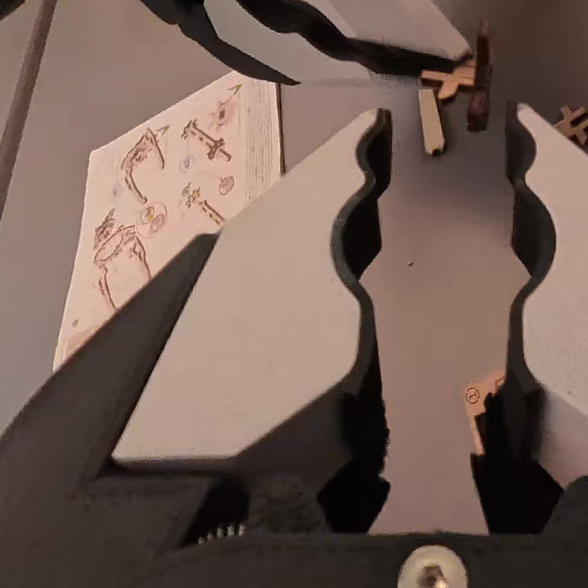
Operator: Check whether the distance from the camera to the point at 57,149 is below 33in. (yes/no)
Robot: yes
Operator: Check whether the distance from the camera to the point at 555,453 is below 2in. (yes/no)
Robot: no
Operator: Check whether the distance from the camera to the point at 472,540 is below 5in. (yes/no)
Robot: yes
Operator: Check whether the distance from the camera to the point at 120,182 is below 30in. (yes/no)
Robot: yes
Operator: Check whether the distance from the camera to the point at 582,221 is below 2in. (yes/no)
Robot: no
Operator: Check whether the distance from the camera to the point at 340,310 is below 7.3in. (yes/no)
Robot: yes
